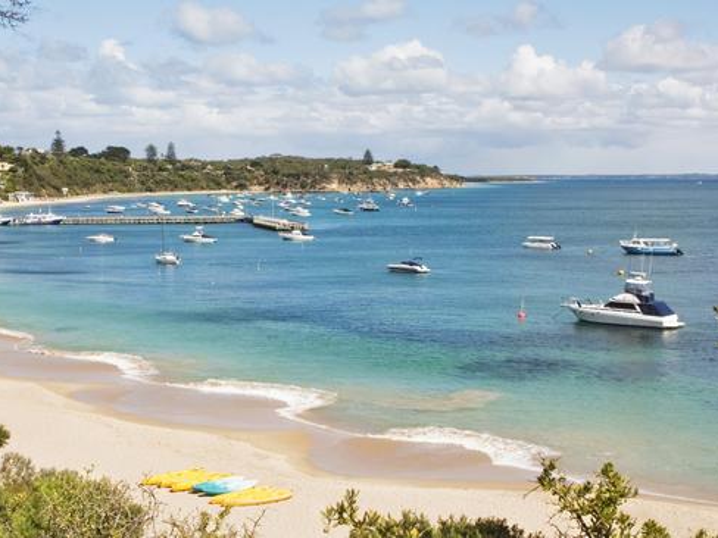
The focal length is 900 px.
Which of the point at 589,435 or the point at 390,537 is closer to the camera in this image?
the point at 390,537

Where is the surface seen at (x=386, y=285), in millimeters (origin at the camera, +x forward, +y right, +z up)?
(68528, 2055, -1285)

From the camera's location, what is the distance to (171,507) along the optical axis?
20.8 meters

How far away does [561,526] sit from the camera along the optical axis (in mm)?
21305

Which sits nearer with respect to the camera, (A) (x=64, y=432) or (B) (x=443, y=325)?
(A) (x=64, y=432)

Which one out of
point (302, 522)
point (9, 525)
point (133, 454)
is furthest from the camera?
point (133, 454)

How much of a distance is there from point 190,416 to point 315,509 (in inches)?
431

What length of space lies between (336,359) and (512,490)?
17.7m

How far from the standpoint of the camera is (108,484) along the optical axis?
1396 centimetres

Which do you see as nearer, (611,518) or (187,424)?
(611,518)

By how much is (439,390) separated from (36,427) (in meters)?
15.0

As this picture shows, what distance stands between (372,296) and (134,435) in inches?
1395

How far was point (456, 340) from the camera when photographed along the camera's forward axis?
45665 mm

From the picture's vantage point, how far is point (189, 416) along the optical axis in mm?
31276

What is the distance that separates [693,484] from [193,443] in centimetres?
1454

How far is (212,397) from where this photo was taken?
34.1m

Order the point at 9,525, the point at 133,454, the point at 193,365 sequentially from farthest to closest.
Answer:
the point at 193,365 > the point at 133,454 > the point at 9,525

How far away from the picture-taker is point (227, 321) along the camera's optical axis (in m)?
51.4

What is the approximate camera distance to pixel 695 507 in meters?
22.7

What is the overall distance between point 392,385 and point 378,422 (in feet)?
17.1

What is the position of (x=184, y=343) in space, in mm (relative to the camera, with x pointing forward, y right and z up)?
(45012, -8746, -3728)

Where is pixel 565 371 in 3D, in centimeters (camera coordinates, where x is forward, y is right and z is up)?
(3912, 889, -440)

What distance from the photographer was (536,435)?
2912 centimetres
